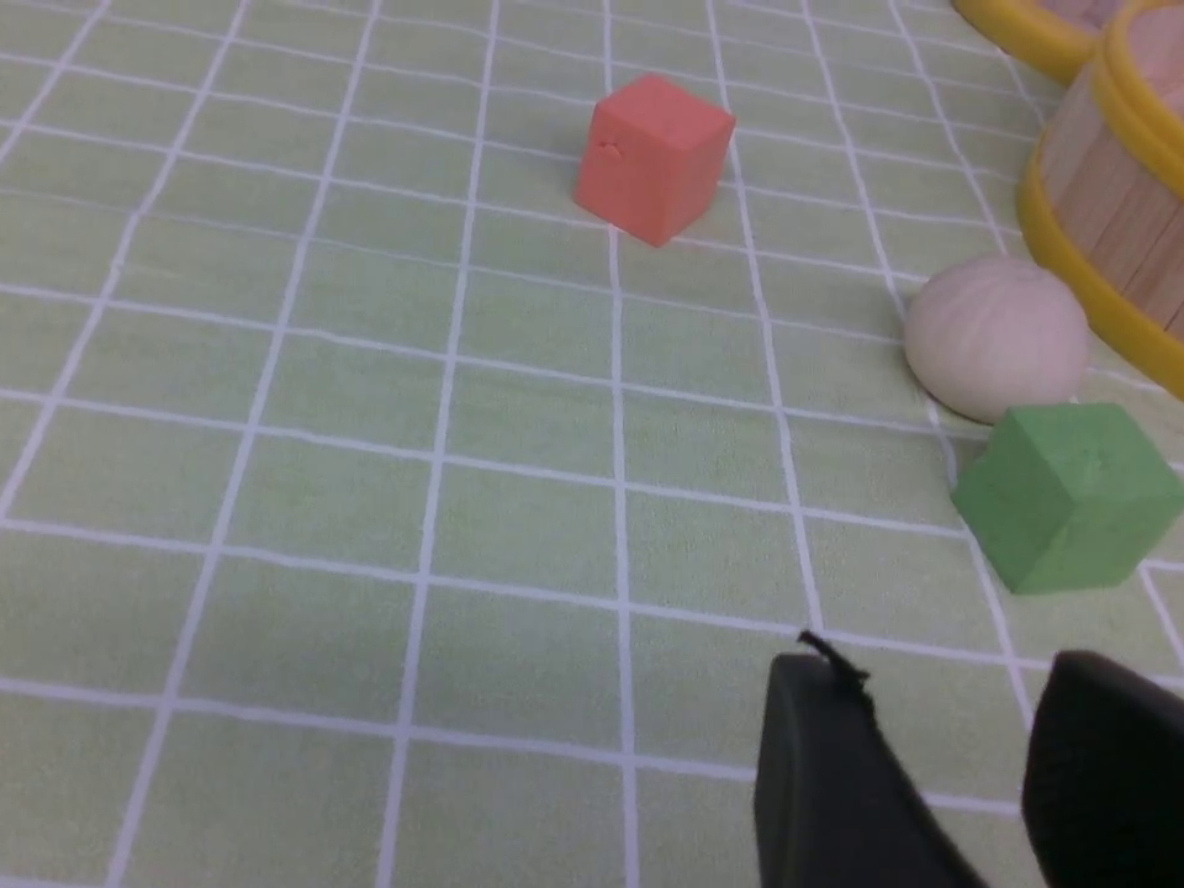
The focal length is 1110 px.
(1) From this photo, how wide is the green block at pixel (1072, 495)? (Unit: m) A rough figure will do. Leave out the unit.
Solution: 0.05
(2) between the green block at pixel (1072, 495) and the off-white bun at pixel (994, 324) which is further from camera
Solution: off-white bun
